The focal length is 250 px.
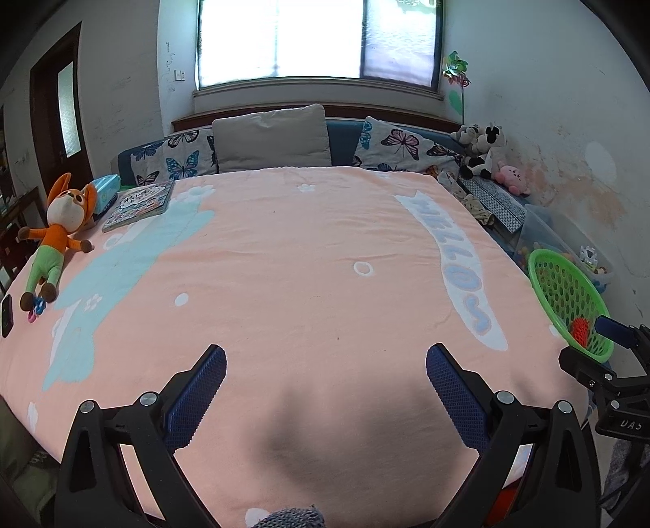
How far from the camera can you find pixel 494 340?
9.24 inches

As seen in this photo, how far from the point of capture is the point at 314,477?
5.59 inches

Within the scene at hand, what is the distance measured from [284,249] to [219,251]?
0.096 m

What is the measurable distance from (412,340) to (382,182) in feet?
1.390

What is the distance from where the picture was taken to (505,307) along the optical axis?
0.271 m

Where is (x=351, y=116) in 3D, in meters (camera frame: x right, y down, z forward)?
(0.173, -1.017, 1.356)

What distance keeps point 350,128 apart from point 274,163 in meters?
0.445

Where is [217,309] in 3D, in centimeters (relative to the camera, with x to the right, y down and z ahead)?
(-12.0, 3.7, 26.2)

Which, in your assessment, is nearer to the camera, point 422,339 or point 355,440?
point 355,440

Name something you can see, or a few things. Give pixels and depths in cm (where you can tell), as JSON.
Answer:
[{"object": "book", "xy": [140, 203], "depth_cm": 46.3}, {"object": "phone", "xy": [7, 311]}, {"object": "fox plush", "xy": [61, 228]}]

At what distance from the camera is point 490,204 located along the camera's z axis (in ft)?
3.339

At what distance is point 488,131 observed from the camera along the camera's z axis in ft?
3.252

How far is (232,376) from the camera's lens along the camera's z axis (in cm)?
20.3

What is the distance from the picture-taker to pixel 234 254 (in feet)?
1.104

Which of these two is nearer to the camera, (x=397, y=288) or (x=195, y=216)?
(x=397, y=288)

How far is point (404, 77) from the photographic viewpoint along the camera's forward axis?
1533 millimetres

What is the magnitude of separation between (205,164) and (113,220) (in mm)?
850

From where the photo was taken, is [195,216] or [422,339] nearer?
[422,339]
